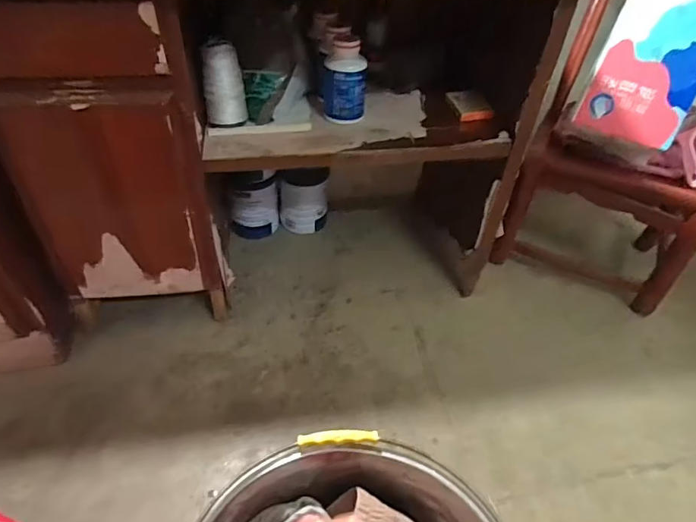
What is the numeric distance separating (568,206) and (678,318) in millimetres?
421

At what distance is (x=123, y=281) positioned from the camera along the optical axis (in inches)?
33.89

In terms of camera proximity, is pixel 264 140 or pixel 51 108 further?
pixel 264 140

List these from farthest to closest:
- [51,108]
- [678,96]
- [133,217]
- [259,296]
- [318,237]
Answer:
[318,237] → [259,296] → [678,96] → [133,217] → [51,108]

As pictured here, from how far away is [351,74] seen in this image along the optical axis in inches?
31.30

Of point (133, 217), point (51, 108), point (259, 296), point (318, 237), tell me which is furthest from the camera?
point (318, 237)

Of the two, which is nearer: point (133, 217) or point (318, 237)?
point (133, 217)

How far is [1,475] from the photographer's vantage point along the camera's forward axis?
765mm

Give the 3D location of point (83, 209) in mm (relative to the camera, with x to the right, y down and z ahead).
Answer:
(-434, -84, 758)

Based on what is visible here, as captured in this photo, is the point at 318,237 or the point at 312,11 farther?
the point at 318,237

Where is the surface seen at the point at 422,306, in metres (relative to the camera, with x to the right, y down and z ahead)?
(0.164, 0.103, 1.051)

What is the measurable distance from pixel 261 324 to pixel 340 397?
294 millimetres

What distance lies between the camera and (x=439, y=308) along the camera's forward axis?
3.448ft

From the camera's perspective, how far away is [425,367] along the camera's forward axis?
3.176ft

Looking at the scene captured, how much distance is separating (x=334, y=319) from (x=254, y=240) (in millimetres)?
355

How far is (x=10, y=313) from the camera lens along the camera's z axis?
31.36 inches

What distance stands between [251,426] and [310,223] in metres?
0.555

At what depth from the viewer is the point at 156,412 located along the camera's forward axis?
2.941ft

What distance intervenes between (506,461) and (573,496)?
4.56 inches

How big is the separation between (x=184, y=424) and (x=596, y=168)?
1.035 meters

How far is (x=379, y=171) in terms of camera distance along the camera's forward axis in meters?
1.261

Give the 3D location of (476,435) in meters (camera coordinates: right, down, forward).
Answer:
(0.226, 0.309, 0.837)

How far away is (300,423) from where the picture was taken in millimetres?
859
